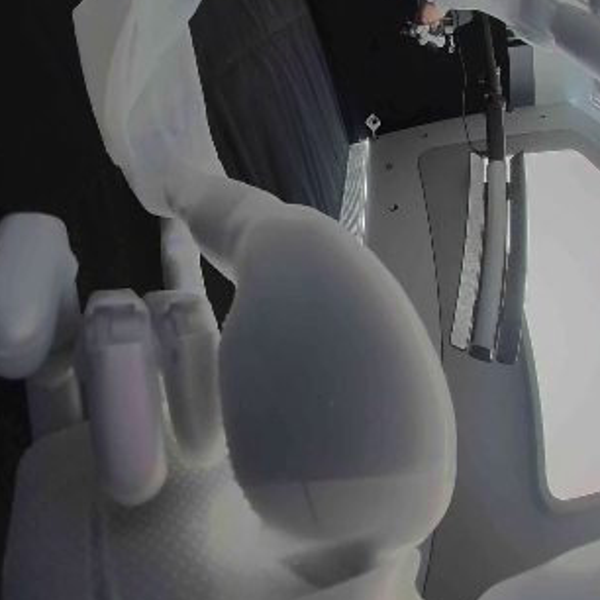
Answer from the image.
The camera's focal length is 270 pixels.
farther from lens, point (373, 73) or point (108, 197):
Point (373, 73)
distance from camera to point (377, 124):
2.70 m
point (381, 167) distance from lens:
2.44 m
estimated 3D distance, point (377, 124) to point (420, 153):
0.63 m
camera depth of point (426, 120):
2.60 m
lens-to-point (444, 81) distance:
2.30 m
